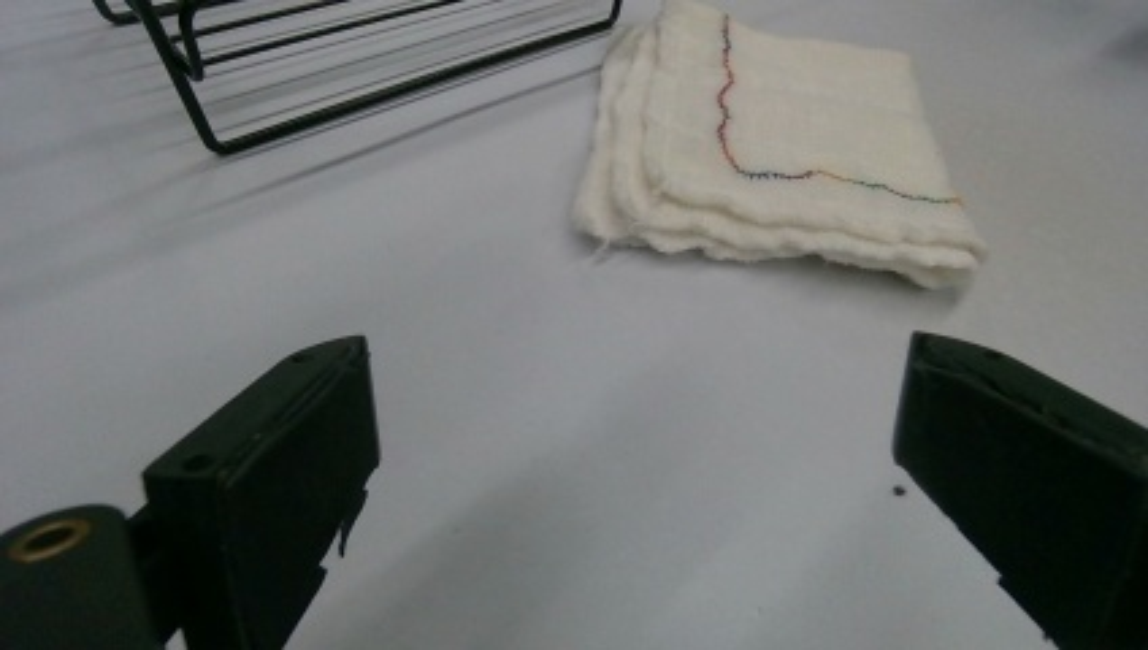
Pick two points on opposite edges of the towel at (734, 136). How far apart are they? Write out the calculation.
Real span: about 13.6 cm
Endpoints: (599, 113), (946, 174)
Apparent span = sqrt((946 - 599)^2 + (174 - 113)^2) = 352 px
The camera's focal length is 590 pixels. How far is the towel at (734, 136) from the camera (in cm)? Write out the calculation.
Distance = focal length * real span / apparent span = 590 * 13.6 / 352 = 22.8 cm
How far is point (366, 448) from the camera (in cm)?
8.7
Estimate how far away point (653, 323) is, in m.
0.18
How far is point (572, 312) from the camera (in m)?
0.18
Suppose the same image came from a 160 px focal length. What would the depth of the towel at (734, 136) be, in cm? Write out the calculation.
Distance = focal length * real span / apparent span = 160 * 13.6 / 352 = 6.2 cm
